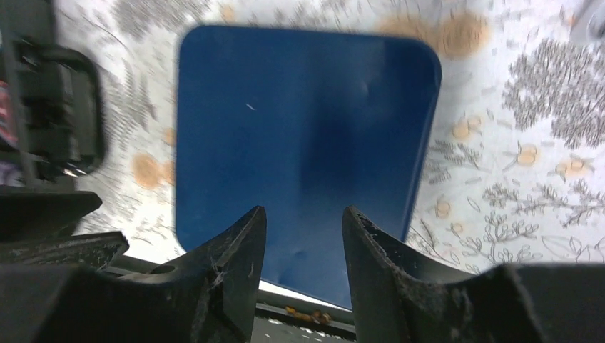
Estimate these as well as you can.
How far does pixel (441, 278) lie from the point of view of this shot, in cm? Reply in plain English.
In camera coordinates, pixel (441, 278) has a depth of 6.3 cm.
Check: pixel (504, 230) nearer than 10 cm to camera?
Nope.
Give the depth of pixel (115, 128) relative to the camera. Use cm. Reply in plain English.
Pixel (115, 128) sits 34.9 cm from the camera.
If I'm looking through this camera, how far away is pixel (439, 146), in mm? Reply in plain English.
The estimated depth of pixel (439, 146) from the camera is 237 mm.
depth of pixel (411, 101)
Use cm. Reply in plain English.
The distance between the lens and pixel (411, 101) is 17.7 cm.
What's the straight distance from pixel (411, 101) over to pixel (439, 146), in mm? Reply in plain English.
A string stretched from pixel (411, 101) to pixel (439, 146) would measure 77 mm.
